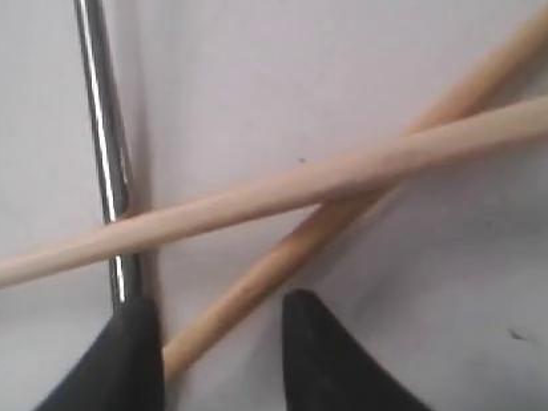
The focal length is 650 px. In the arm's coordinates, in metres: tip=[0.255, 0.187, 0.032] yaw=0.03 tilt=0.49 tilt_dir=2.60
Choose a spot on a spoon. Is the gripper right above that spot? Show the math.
Spoon: pixel (99, 112)
Going straight down, the gripper lands at: (247, 340)
Error right in the picture ≈ -0.036 m
Error up in the picture ≈ 0.049 m
Picture right, in the arm's axes = (cos(yaw), sin(yaw)) = (cos(0.03), sin(0.03)) = (1.000, 0.030)
Picture up, in the arm's axes = (-sin(yaw), cos(yaw)) = (-0.030, 1.000)
Move = error right * picture right + error up * picture up = -0.036 * (1.000, 0.030) + 0.049 * (-0.030, 1.000) = (-0.037, 0.048) m
Target = tip + move = (0.255, 0.187) + (-0.037, 0.048) = (0.218, 0.235) m
Length of the move = sqrt((-0.037)^2 + 0.048^2) = 0.061 m
Lined up (within 0.02 m)? 0.061 >= 0.02, so no
